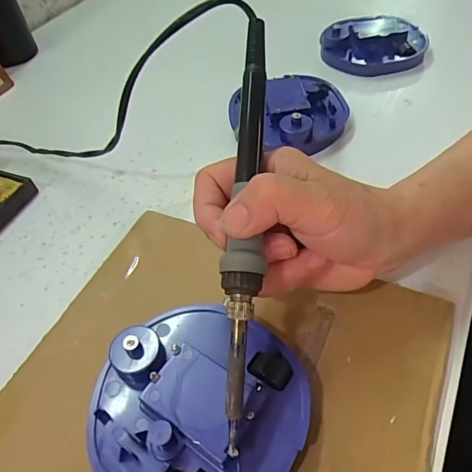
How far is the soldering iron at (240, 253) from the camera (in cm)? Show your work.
Opposite edges: (259, 20), (229, 454)
Physical size across the line of sight ~ 21.6 cm
Size in pixels = sqrt((259 - 229)**2 + (454 - 20)**2) = 435 px
Focal length ~ 420 px
Depth = focal length * physical size / size in pixels = 420 * 21.6 / 435 = 20.9 cm
